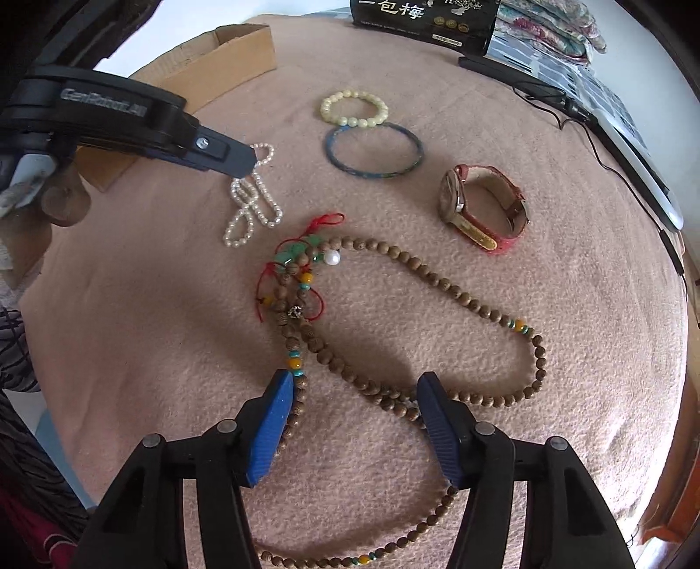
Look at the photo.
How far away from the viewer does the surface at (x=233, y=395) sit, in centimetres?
12.2
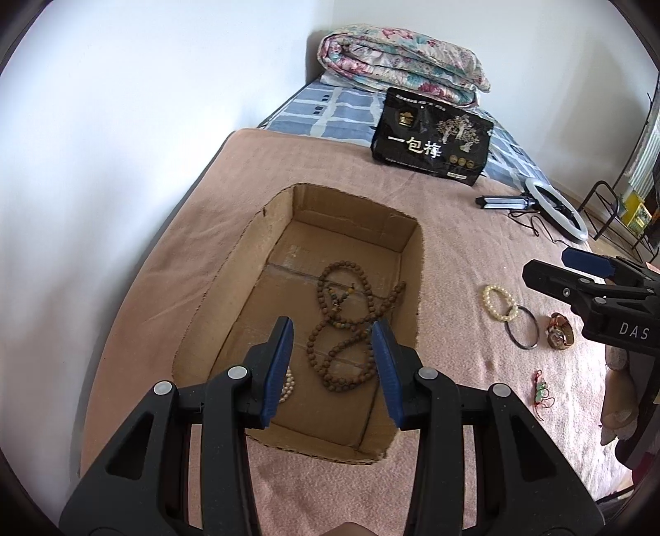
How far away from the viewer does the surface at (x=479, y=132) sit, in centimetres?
40.2
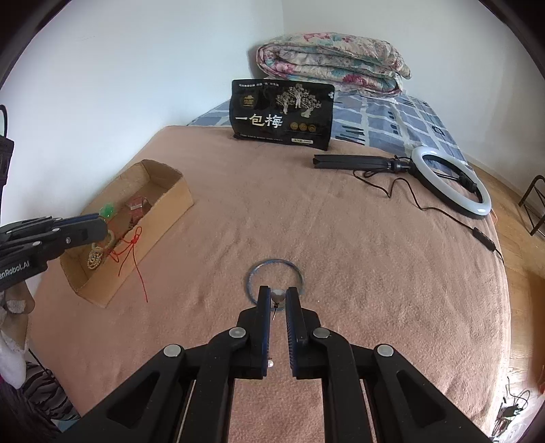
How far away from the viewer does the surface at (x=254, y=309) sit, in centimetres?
9.8
